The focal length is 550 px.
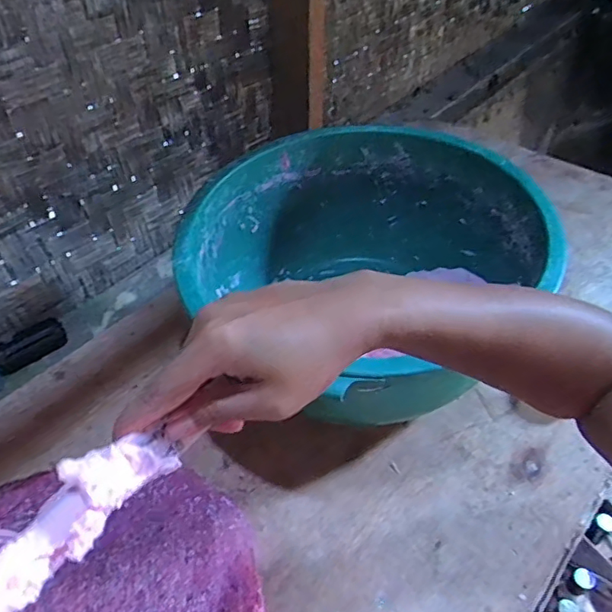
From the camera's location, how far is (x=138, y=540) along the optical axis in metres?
0.59

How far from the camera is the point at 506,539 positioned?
1.907 feet

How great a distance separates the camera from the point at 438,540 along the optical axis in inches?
23.02

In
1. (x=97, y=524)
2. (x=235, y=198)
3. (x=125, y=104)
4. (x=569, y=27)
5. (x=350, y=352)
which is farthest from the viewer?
(x=569, y=27)

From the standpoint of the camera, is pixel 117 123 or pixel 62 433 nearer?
pixel 62 433

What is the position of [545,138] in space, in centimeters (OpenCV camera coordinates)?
(81.2, -56.7, 187.4)

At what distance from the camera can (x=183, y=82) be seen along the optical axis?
926mm

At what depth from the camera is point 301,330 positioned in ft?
0.95

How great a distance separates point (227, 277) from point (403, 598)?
45.6 centimetres

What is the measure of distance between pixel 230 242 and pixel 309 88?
39.8 cm

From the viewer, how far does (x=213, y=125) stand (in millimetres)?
1011

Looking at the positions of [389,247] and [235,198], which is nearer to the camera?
[235,198]

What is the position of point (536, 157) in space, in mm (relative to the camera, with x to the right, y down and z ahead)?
(439, -282, 1053)

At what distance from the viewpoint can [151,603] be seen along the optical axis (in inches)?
21.40

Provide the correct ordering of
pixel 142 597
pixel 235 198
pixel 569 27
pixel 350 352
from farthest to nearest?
pixel 569 27 → pixel 235 198 → pixel 142 597 → pixel 350 352

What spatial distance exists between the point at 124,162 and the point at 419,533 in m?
0.72

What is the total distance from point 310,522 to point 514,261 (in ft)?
1.34

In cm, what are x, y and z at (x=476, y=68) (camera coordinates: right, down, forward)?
(45.0, -63.0, 146.3)

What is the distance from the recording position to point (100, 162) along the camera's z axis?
88.6 centimetres

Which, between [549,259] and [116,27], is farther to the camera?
[116,27]

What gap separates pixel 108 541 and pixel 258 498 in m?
0.16

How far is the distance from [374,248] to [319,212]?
0.11m

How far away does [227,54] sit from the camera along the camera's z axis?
957mm
